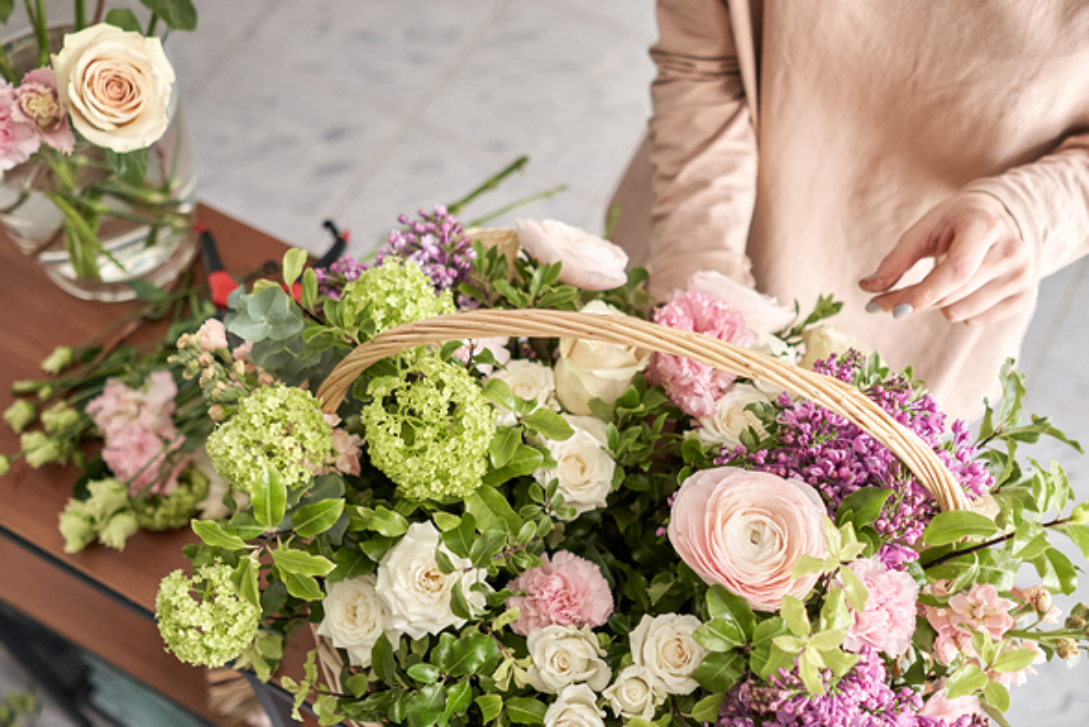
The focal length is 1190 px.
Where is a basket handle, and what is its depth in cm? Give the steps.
Position in the image: (677, 348)
Edges: (372, 337), (954, 476)
Span in pixels = √((954 − 372)² + (476 − 337)²) = 598 px
True span ≈ 29.0 cm
Distance = focal length × true span ÷ span in pixels = 1190 × 29.0 ÷ 598 = 57.7 cm
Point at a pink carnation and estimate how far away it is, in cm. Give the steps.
Position in the image: (688, 370)
Edges: (688, 413), (705, 295)
Span in pixels = √((705 − 688)² + (413 − 295)²) = 119 px
True span ≈ 6.7 cm
Distance = focal length × true span ÷ span in pixels = 1190 × 6.7 ÷ 119 = 67.0 cm
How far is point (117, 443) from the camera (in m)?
0.874
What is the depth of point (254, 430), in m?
0.601
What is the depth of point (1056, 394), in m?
1.621
